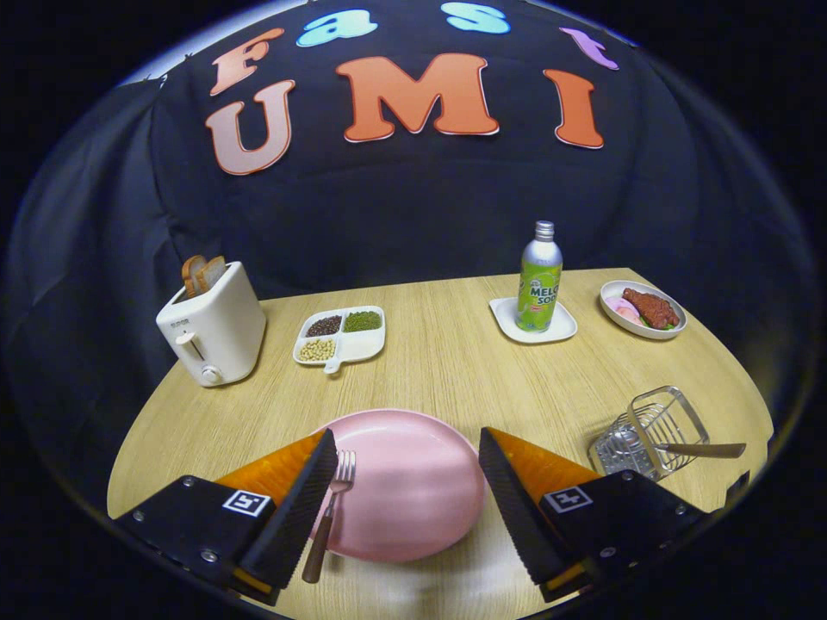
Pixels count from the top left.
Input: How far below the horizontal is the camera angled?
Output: 33°
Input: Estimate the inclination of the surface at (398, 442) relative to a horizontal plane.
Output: 4°
